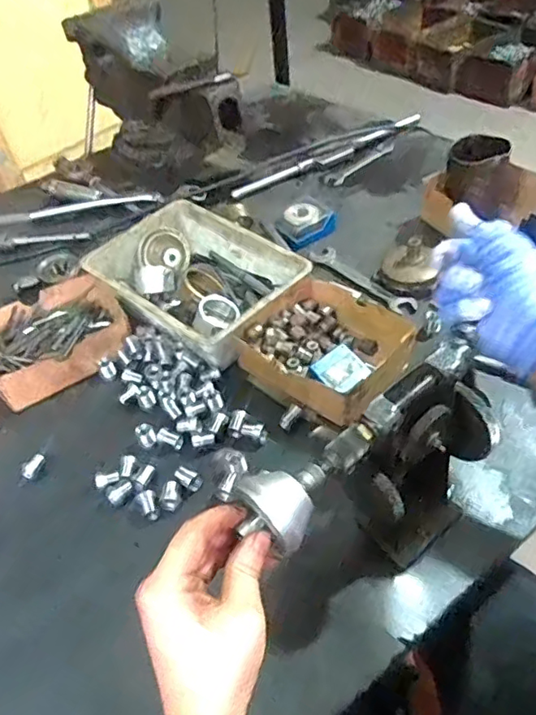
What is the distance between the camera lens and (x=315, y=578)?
1.501 feet

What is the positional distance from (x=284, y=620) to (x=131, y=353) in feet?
1.197

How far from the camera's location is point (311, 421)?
0.588 meters

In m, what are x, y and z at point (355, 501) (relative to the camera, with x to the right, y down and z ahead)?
(0.078, 0.131, 0.487)

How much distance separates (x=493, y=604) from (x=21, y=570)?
47.2cm

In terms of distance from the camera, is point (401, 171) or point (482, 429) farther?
point (401, 171)

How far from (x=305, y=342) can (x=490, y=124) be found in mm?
2274

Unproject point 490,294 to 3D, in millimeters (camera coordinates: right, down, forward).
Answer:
(172, -46, 440)

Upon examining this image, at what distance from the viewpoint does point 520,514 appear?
493 mm

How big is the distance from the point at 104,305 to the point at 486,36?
2425mm

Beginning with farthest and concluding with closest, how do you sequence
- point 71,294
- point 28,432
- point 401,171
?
point 401,171
point 71,294
point 28,432

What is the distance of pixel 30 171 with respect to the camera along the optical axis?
2.105 m

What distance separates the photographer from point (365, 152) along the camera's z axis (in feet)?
3.240

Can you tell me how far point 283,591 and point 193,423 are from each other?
8.16 inches

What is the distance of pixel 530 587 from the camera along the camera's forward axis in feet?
1.787

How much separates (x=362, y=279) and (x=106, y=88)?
2.054ft

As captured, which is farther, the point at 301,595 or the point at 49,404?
the point at 49,404

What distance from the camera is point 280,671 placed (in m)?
0.415

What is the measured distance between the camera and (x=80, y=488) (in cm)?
59.0

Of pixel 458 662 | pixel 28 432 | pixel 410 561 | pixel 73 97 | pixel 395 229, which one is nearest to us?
pixel 410 561

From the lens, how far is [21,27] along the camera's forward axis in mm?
2015

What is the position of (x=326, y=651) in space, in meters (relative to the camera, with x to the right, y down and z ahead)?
(0.047, 0.238, 0.422)

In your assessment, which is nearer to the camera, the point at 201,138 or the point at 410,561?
the point at 410,561
